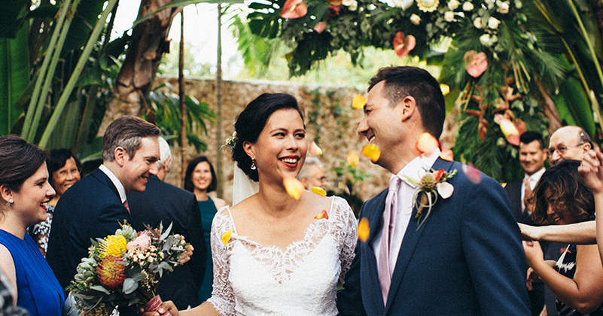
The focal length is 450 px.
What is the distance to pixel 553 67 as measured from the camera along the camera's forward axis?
4.27m

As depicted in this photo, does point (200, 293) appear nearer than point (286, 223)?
No

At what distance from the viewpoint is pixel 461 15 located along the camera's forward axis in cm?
450

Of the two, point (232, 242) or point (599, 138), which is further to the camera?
point (599, 138)

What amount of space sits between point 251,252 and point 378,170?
659 centimetres

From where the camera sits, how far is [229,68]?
17.6 m

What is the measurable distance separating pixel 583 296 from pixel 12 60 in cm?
464

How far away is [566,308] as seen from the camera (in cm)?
239

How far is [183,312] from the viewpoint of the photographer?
91.7 inches

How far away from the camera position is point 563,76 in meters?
4.36

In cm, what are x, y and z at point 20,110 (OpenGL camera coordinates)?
(-252, 43, -407)

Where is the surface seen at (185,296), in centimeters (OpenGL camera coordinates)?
(-87, -104, -342)

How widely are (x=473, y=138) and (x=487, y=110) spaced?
308 millimetres

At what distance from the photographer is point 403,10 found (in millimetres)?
4422

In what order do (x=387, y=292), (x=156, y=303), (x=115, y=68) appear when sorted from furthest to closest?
1. (x=115, y=68)
2. (x=156, y=303)
3. (x=387, y=292)

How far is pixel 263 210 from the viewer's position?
247 cm

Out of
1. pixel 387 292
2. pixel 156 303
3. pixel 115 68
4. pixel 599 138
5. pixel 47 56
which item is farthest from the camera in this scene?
pixel 115 68

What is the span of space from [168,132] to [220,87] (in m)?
1.01

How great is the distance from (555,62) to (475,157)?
1172 millimetres

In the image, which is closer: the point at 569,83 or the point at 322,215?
the point at 322,215

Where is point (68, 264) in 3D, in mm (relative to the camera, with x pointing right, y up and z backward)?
(-1327, -606, -2582)

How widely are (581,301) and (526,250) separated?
12.5 inches

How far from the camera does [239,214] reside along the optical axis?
2.47 metres
